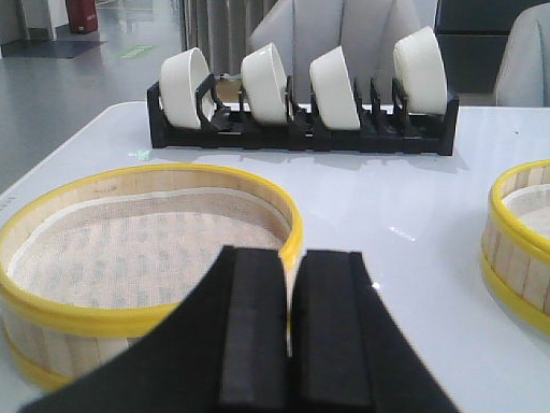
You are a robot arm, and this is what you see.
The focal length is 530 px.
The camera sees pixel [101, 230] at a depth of 46.4 centimeters.
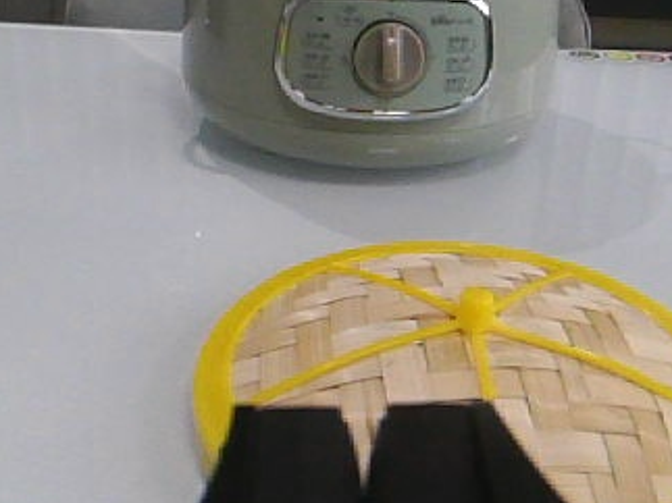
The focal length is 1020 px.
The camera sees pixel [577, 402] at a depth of 37.8 centimeters.
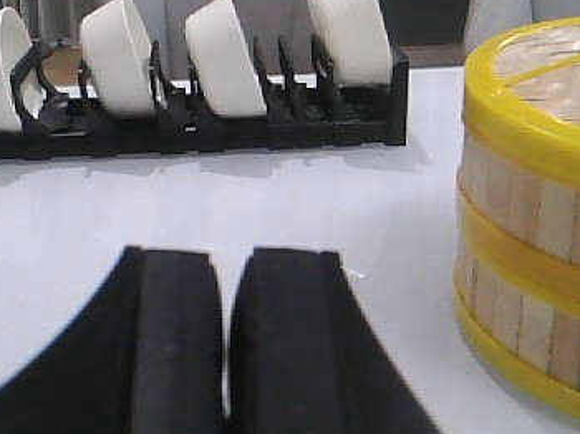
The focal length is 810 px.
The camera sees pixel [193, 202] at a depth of 62.1 centimeters.
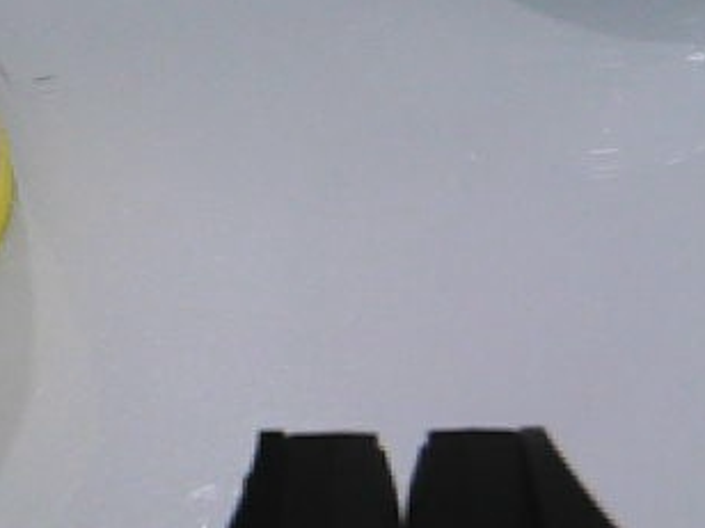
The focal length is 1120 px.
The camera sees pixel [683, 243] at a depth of 40.2 centimeters.
